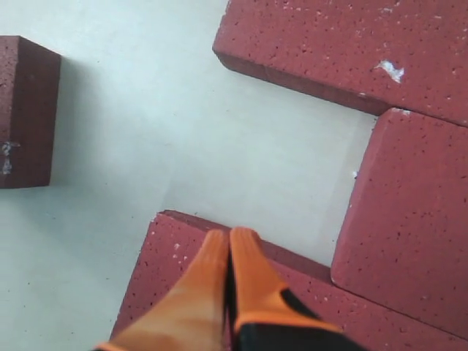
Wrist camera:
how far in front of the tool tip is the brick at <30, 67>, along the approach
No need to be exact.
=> I'd say 20 centimetres.
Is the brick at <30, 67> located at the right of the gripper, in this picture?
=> no
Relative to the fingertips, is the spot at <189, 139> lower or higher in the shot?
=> The spot at <189, 139> is higher in the shot.
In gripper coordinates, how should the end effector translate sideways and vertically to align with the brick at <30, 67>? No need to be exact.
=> Go 16 centimetres to the left and 4 centimetres up.
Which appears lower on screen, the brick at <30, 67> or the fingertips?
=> In the photo, the fingertips appear lower than the brick at <30, 67>.
